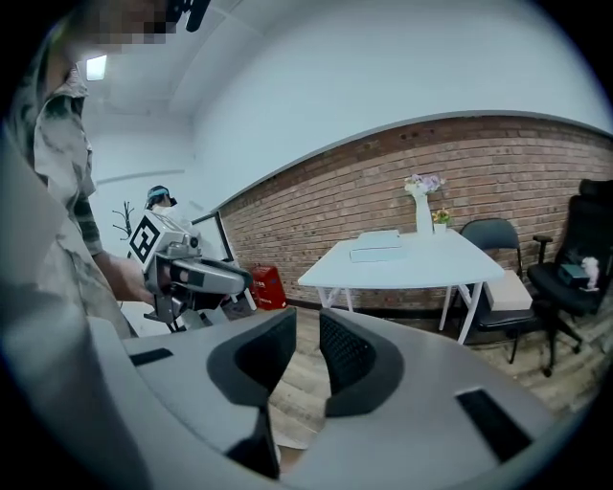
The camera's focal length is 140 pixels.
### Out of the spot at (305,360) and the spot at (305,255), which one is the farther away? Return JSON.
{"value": "spot at (305,255)"}

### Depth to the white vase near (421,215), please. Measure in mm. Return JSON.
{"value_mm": 724}

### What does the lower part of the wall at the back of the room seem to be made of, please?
It seems to be made of reddish-brown bricks.

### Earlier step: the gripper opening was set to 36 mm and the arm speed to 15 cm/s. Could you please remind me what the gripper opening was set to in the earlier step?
The gripper opening was set to 36 mm.

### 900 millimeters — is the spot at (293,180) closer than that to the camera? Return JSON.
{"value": false}

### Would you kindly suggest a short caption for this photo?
Gripper view of a room with a white table

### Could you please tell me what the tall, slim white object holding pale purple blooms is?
A flower vase

